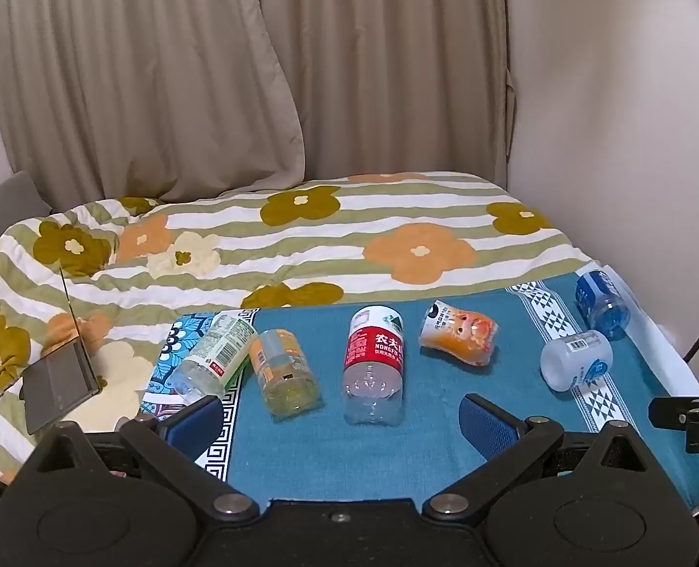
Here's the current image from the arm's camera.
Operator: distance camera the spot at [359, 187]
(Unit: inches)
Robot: I'd estimate 49.9in.
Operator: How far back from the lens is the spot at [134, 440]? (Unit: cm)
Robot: It's roughly 7.5cm from the lens.
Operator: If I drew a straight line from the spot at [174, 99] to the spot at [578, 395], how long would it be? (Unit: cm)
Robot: It comes to 151.1cm.
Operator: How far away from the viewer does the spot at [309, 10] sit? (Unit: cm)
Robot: Maybe 108.6cm.
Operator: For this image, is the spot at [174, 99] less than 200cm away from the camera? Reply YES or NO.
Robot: YES
